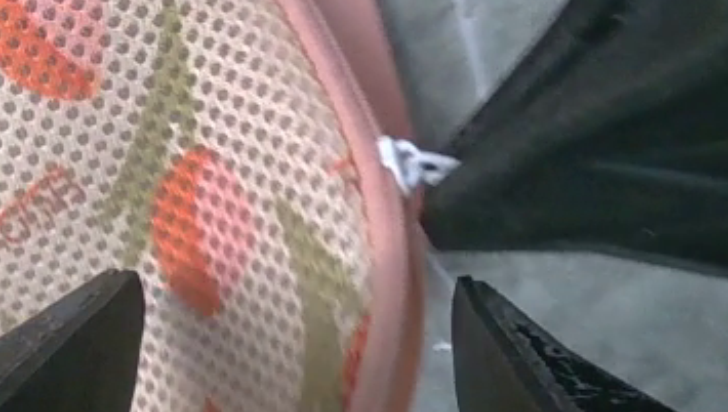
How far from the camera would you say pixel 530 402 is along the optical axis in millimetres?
93

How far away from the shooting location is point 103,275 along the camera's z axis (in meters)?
0.138

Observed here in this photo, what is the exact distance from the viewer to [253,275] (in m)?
0.150

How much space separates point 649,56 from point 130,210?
0.092 meters

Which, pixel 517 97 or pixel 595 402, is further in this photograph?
pixel 517 97

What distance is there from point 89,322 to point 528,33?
145 millimetres

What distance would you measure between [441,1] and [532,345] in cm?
13.2

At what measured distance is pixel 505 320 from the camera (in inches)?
4.69

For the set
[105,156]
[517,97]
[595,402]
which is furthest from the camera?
[105,156]

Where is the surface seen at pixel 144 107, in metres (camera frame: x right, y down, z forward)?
(-0.038, -0.017, 0.153)

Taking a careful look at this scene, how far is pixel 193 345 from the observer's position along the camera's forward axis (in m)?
0.154

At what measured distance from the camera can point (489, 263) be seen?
0.228m

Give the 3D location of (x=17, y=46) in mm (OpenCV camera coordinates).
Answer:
(-60, -28, 150)

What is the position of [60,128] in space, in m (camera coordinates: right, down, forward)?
(-0.053, -0.014, 0.153)

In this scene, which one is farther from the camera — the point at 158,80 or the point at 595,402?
the point at 158,80

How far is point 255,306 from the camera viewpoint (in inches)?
5.91

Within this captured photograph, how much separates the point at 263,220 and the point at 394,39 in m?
0.089

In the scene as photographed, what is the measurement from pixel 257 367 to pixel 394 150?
4.3 cm

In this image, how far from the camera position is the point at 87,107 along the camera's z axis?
6.01 inches

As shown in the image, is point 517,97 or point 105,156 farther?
point 105,156

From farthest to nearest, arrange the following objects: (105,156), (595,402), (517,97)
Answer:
(105,156) → (517,97) → (595,402)

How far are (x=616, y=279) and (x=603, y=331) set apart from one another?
14 mm

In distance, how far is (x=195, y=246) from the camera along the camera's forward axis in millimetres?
154
